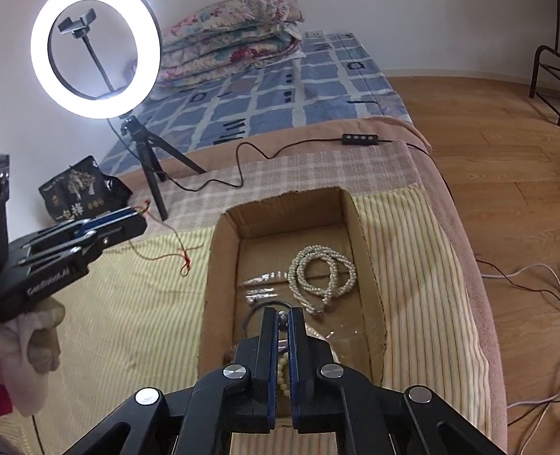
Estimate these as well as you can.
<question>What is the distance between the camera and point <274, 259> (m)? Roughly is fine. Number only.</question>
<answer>0.37</answer>
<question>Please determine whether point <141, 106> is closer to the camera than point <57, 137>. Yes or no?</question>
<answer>No</answer>
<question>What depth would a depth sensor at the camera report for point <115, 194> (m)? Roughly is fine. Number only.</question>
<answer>0.55</answer>
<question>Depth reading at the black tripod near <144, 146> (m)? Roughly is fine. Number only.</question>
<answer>0.46</answer>
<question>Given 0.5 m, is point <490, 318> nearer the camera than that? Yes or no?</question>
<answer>Yes</answer>
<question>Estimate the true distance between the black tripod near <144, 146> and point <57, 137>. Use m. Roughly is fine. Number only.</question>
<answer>0.55</answer>
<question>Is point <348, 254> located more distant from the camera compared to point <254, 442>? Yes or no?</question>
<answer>Yes</answer>
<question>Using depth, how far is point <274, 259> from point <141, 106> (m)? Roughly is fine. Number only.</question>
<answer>1.16</answer>
